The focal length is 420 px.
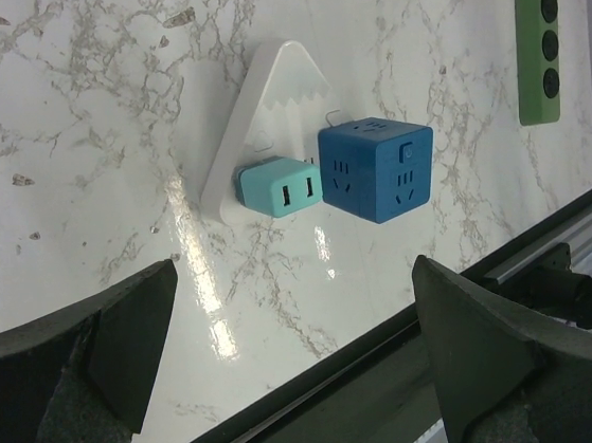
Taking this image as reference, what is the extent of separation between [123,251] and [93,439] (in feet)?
0.655

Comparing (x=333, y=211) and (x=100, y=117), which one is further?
(x=333, y=211)

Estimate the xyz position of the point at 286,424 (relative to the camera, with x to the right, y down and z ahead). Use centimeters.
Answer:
(-0.8, 17.6, 35.9)

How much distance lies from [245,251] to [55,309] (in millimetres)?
134

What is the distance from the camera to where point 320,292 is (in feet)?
1.213

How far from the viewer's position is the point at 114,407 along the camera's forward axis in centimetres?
10.1

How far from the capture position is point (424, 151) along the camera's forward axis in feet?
0.958

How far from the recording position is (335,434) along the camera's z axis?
1.269ft

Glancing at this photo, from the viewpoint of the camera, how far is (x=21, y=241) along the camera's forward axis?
0.801ft

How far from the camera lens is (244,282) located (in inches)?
12.89

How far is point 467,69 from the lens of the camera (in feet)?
1.507

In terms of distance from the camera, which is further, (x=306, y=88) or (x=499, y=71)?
(x=499, y=71)

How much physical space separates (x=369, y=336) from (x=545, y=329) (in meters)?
0.340

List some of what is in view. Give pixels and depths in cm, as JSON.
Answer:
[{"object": "teal adapter", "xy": [282, 189], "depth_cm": 24.6}, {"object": "blue cube socket", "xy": [376, 169], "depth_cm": 27.0}]

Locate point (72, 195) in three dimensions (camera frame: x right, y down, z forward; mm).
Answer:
(-139, -17, 257)

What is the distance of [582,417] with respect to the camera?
61mm

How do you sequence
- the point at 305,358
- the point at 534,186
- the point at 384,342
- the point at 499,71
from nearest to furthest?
1. the point at 305,358
2. the point at 384,342
3. the point at 499,71
4. the point at 534,186

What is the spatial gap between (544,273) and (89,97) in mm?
558
